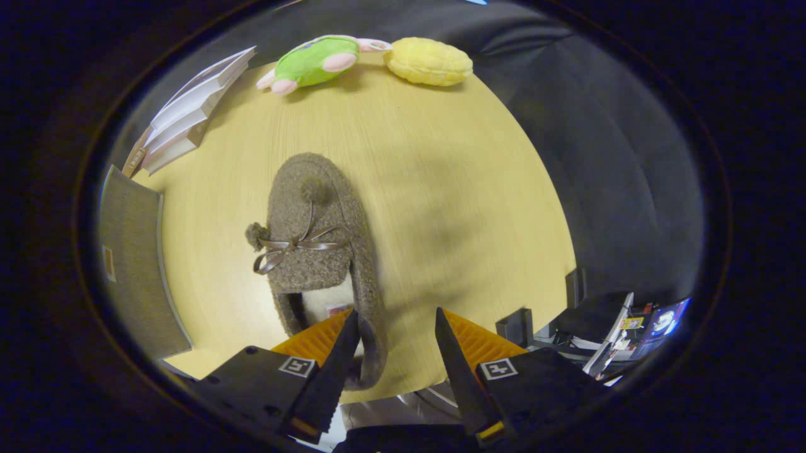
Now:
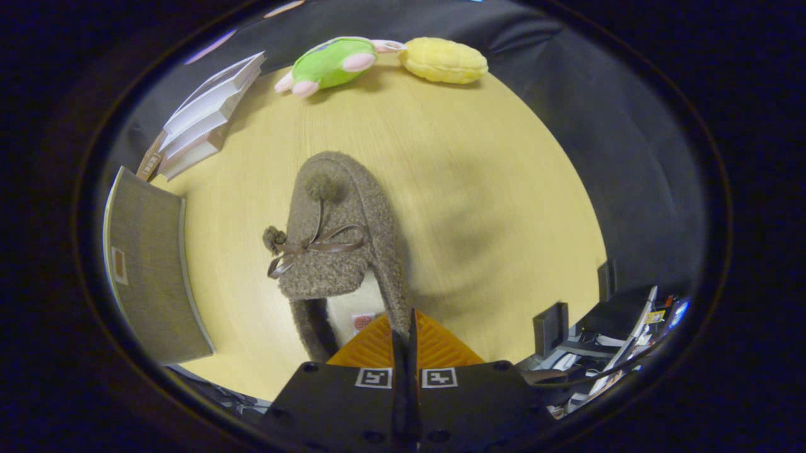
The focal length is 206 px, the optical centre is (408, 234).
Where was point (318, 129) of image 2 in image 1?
[295, 126]
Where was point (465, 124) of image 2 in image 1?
[441, 127]
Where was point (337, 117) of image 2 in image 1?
[315, 115]
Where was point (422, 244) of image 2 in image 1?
[388, 246]
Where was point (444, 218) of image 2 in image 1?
[411, 220]
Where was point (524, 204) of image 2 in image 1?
[494, 208]
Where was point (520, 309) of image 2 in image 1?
[484, 312]
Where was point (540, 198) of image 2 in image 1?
[511, 203]
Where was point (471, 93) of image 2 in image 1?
[451, 96]
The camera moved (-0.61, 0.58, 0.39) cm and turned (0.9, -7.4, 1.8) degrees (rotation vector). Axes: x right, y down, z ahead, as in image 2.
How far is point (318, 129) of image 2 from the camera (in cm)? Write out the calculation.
In image 1: (295, 126)
Lens distortion: too large to triangulate
Depth ≈ 23.5 cm
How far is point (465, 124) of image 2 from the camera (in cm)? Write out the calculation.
In image 1: (441, 127)
Lens distortion: too large to triangulate
Depth ≈ 25.9 cm
